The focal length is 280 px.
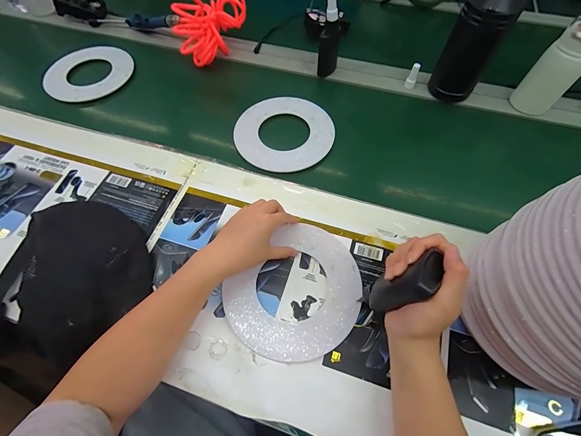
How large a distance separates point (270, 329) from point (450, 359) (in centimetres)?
23.6

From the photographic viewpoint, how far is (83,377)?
1.007ft

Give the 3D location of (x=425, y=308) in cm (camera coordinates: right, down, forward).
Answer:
(12.1, 8.2, 25.0)

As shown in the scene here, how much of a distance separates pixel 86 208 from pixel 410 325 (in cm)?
50.3

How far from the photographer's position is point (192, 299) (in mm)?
337

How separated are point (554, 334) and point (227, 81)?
28.84 inches

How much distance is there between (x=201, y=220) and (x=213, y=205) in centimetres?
3.2

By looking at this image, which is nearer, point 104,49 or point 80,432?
point 80,432

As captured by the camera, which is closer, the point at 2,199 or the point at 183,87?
the point at 2,199

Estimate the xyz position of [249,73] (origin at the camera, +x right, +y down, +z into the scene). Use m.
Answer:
(-0.100, -0.356, 0.685)

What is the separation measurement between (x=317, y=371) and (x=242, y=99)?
620mm

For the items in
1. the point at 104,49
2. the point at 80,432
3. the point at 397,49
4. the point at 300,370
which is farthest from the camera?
the point at 397,49

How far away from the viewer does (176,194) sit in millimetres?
485

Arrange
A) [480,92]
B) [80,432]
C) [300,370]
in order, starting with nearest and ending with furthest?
[80,432] < [300,370] < [480,92]

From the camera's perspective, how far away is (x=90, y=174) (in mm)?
504

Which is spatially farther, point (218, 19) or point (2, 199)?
point (218, 19)

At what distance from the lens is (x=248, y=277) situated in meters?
0.396

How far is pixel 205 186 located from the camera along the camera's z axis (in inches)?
19.43

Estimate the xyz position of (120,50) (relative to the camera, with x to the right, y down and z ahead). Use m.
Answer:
(-0.416, -0.409, 0.680)

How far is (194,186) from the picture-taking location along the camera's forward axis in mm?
494

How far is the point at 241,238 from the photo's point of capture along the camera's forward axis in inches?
13.92

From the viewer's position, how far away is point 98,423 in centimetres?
28.7

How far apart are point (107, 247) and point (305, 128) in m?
0.402
